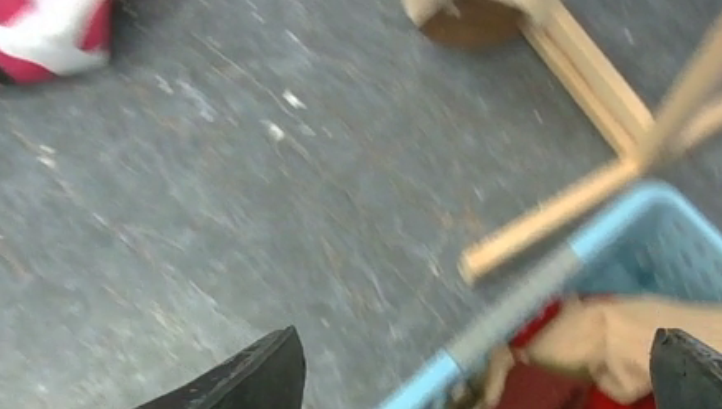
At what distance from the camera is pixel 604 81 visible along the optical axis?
42.0cm

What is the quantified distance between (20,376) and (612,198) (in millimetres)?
347

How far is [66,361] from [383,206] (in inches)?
7.43

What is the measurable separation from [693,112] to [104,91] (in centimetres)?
34.3

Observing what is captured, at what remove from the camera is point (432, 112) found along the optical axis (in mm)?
460

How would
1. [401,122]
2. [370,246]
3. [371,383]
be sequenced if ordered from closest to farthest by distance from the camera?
[371,383] < [370,246] < [401,122]

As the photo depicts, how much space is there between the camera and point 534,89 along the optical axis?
1.531ft

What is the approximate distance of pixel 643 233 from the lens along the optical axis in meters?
0.37

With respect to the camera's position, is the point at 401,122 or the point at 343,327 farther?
the point at 401,122

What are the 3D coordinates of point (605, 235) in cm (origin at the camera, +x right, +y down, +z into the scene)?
(11.9, 1.4, 33.4)

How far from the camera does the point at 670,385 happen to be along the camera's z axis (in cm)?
12.5

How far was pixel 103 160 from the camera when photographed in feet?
1.46

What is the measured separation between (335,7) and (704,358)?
0.42 m

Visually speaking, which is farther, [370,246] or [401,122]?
[401,122]

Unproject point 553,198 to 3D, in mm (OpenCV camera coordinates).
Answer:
(120, -4, 435)

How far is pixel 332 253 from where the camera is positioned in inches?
16.59

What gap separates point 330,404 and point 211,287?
94 millimetres

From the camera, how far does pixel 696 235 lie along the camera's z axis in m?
0.34

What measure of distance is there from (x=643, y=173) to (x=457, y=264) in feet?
0.43

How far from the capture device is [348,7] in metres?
0.49

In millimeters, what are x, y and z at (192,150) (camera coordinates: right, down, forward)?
(-97, -31, 449)

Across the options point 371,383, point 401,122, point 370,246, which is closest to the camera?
point 371,383
